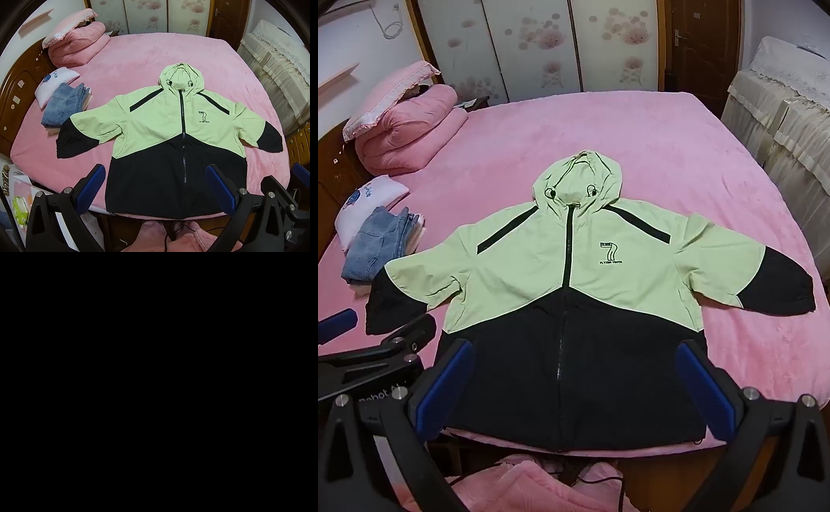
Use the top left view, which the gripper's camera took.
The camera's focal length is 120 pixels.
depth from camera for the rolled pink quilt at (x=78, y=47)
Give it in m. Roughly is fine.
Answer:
0.73 metres
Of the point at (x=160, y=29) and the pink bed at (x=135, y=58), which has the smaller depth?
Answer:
the pink bed at (x=135, y=58)
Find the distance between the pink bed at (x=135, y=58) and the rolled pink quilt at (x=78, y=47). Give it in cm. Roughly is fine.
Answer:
61 centimetres
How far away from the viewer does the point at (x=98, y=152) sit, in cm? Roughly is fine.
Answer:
45 centimetres
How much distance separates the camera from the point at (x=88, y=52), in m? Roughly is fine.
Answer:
0.84 metres
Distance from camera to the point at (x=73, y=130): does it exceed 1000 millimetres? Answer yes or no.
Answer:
no
